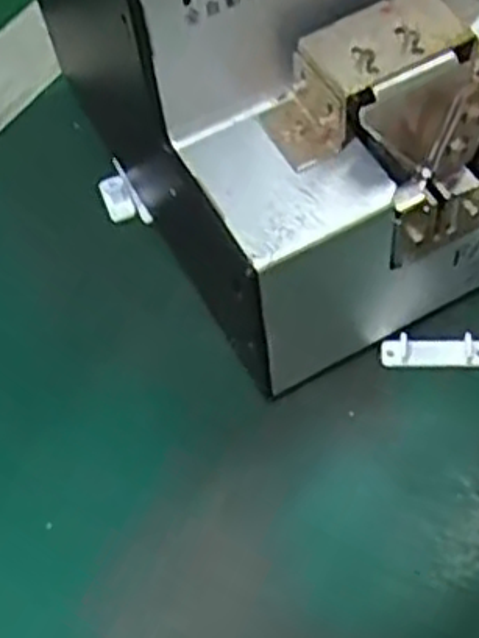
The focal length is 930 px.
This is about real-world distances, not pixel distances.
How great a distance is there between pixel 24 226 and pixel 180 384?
0.10 metres

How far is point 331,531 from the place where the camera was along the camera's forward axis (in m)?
0.29

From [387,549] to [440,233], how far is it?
0.10 m

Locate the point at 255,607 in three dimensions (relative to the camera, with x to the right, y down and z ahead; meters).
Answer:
(0.005, 0.088, 0.283)

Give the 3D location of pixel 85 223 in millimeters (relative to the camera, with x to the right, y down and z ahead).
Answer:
(-60, -37, 362)

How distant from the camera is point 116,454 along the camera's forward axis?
1.022ft

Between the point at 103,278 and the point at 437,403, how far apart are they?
0.13 m

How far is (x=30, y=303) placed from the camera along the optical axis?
1.138 ft

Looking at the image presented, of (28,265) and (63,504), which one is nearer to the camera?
(63,504)

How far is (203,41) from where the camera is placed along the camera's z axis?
0.825 ft

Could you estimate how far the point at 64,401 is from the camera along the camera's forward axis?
12.78 inches

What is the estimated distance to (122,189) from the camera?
1.192 feet

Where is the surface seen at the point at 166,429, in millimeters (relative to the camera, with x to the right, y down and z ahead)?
(-25, 37, 314)

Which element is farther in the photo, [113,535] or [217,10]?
[113,535]

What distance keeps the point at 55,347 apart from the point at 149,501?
7.1cm

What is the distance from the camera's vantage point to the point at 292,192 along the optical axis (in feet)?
0.86

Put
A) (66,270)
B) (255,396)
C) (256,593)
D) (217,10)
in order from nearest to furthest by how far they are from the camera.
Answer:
(217,10) < (256,593) < (255,396) < (66,270)

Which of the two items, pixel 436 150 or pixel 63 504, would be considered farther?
pixel 63 504

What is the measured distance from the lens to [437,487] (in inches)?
11.69

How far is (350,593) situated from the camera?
0.933 feet

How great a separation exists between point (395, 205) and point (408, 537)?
10.5 centimetres

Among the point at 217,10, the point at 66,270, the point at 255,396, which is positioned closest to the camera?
the point at 217,10

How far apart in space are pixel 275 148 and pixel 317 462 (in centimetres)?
10.3
